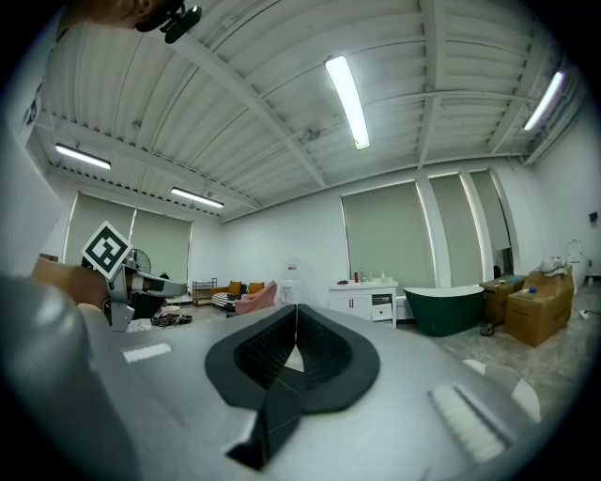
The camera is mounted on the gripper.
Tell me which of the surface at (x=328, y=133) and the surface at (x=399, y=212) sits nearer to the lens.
surface at (x=328, y=133)
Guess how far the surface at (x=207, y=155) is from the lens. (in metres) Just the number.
1.80
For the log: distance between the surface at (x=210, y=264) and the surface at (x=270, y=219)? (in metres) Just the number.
2.42
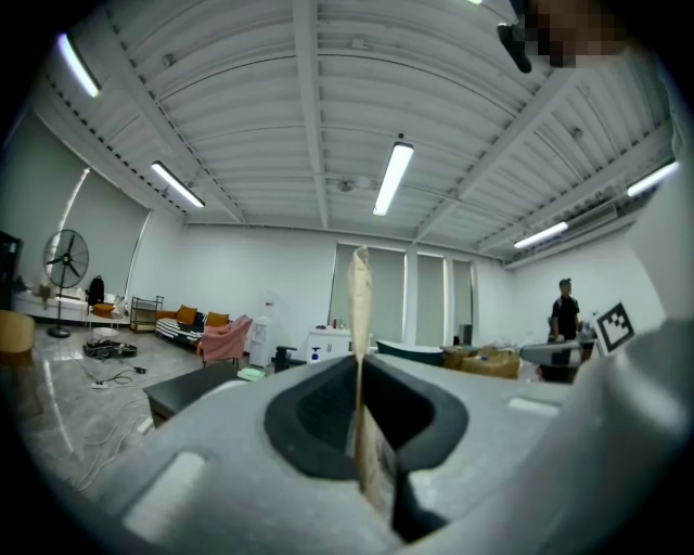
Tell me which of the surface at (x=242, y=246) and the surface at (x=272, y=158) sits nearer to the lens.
surface at (x=272, y=158)
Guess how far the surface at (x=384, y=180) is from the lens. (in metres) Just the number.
1.61
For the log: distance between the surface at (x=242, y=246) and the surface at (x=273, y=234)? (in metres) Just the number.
0.71
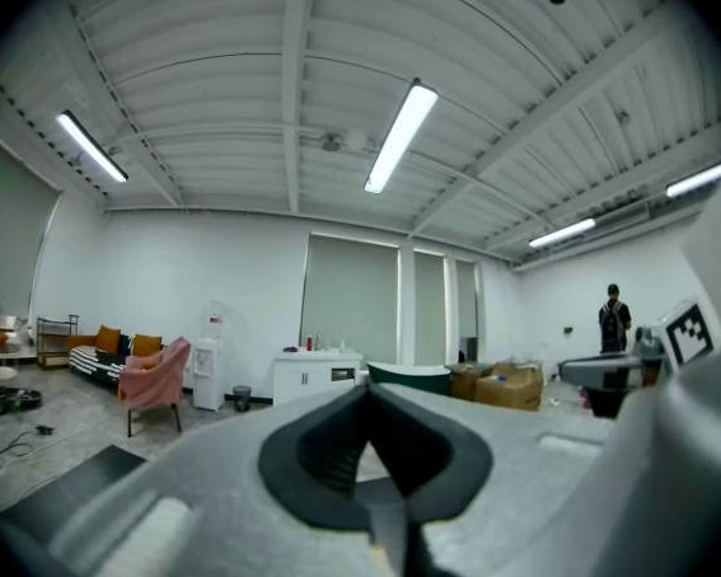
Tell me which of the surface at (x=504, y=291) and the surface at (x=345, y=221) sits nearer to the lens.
surface at (x=345, y=221)
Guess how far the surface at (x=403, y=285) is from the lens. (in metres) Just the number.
2.98
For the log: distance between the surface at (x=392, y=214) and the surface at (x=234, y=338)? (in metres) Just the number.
2.82
